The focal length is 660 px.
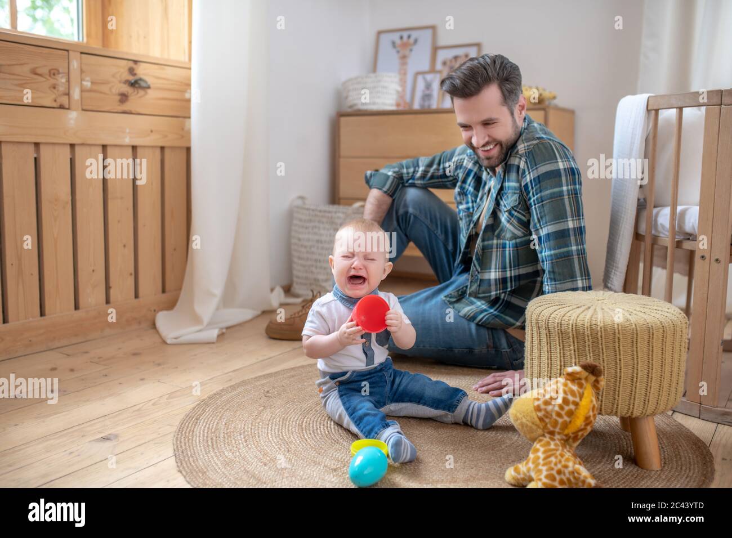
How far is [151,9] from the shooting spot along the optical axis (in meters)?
2.38

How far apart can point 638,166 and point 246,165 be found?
4.50 ft

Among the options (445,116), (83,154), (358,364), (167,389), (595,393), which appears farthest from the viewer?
(445,116)

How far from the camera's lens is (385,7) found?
133 inches

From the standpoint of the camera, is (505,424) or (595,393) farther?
(505,424)

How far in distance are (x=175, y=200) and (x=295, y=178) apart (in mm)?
715

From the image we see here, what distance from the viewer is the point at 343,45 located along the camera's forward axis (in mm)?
3252

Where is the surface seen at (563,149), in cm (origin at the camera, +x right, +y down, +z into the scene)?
(51, -31, 170)

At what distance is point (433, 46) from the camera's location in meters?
3.22

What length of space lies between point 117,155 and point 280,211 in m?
0.86

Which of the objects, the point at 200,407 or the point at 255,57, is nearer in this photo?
the point at 200,407

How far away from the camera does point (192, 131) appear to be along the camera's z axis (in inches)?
89.6

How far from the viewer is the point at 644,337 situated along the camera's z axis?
1.24 metres

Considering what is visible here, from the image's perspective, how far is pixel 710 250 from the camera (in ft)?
4.95

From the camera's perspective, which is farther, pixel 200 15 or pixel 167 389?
pixel 200 15

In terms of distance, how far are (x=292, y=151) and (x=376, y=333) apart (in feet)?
5.51

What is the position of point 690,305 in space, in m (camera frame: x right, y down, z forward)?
(1.15, 0.13, 2.36)

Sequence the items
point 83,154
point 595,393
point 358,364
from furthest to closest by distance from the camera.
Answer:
point 83,154 > point 358,364 > point 595,393

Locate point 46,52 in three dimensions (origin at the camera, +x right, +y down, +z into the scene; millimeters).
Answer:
(-926, -627, 1925)

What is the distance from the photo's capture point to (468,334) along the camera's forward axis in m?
1.86

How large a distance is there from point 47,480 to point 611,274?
1.46 metres

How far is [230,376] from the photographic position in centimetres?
183
